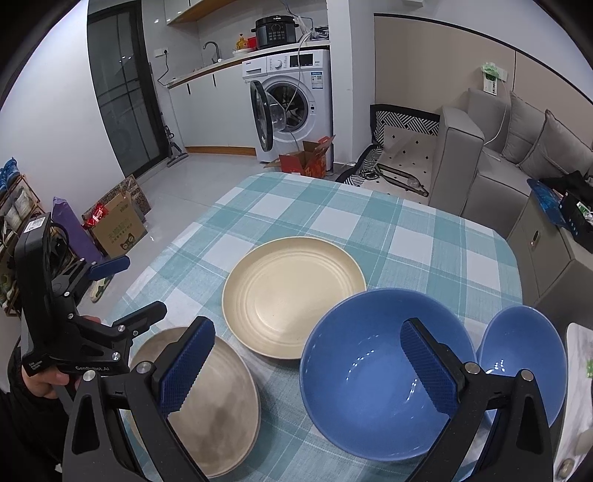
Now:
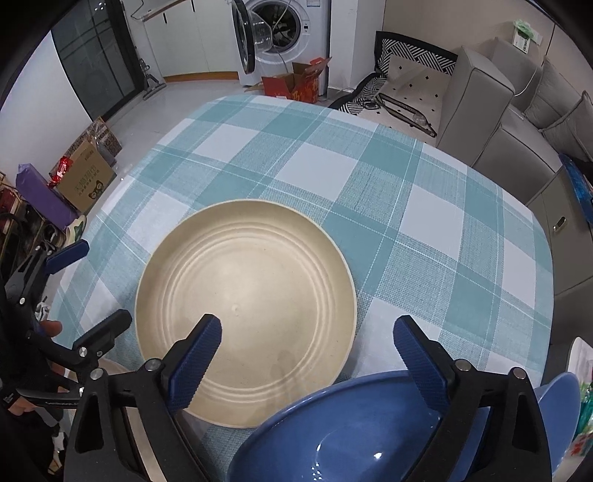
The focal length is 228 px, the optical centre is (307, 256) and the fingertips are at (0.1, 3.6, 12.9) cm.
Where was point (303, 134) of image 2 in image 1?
[324, 201]
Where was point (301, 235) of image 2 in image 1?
[331, 255]
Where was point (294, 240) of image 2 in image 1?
[327, 258]
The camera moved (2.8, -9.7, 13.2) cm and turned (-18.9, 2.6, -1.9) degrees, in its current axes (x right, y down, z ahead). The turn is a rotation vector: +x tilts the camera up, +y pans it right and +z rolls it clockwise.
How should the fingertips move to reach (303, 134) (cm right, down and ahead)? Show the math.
In image 1: (324, 201)
Lens distortion: too large to triangulate
Depth by eye ≈ 28.4 cm
Right of the camera ≈ -0.5 cm
Down from the camera ≈ -17.0 cm
From the fingertips = (right, down, depth) - fingertips = (-0.5, -17.0, 28.4) - (0.1, 3.6, 12.9) = (-0.6, -20.6, 15.5) cm
Is that point where the fingertips would close? no
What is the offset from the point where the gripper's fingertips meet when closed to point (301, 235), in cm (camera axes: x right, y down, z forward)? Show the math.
In image 1: (331, 255)
Lens distortion: small
Corrected for the turn = (331, 255) rotated by (18.9, -2.6, 1.9) degrees = (323, 178)
Parallax in y = 178 - 235 = -57 px
Pixels from centre = 178 - 256 = -78 px
Depth = (focal length × move down - pixels from centre × move ahead) / parallax = (228 × (-9.7) - (-78) × 13.2) / (-57) = (-2211.6 - (-1029.6)) / (-57) = -1182 / (-57) = 20.7 cm
Right of the camera = (x - centre x) × depth / focal length = (301 - 307) × 20.7 / 228 = -0.5 cm
Down from the camera = (y - centre y) × depth / focal length = (235 - 256) × 20.7 / 228 = -1.9 cm
From the fingertips = (right, down, depth) - fingertips = (-0.5, -1.9, 20.7) - (0.1, 3.6, 12.9) = (-0.6, -5.5, 7.8) cm
Is that point where the fingertips would close? no
